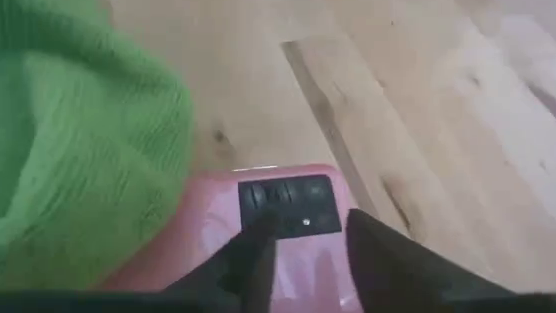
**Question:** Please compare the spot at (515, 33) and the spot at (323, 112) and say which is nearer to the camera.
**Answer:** spot at (323, 112)

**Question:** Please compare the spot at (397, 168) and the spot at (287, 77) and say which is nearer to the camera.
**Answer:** spot at (397, 168)

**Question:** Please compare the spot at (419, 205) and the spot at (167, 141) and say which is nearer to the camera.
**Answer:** spot at (167, 141)

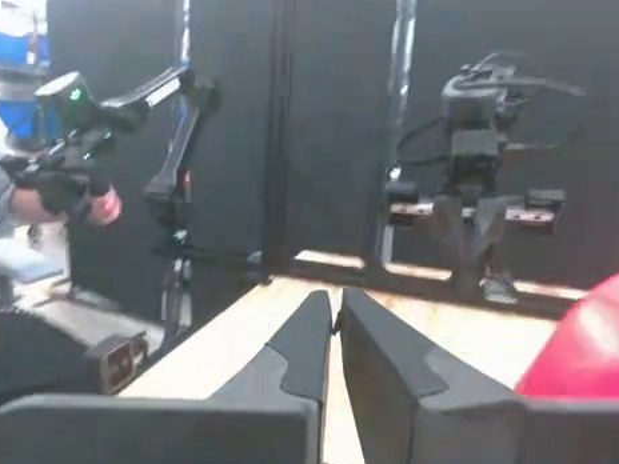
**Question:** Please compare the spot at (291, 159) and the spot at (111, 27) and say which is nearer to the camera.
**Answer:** spot at (291, 159)

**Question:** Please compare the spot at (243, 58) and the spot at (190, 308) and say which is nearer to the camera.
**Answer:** spot at (243, 58)

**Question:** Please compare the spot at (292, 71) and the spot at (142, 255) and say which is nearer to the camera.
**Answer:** spot at (292, 71)

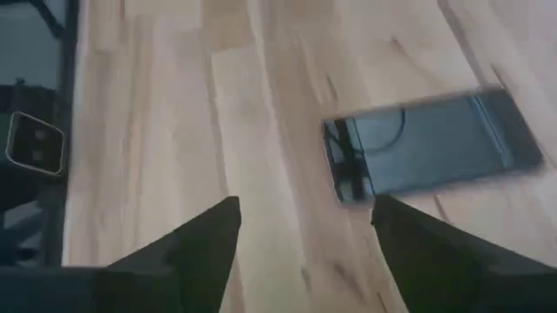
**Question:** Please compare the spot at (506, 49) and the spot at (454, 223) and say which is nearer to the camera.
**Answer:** spot at (454, 223)

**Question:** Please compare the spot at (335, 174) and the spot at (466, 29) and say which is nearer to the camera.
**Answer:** spot at (335, 174)

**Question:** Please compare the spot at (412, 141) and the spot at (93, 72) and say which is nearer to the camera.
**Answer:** spot at (412, 141)

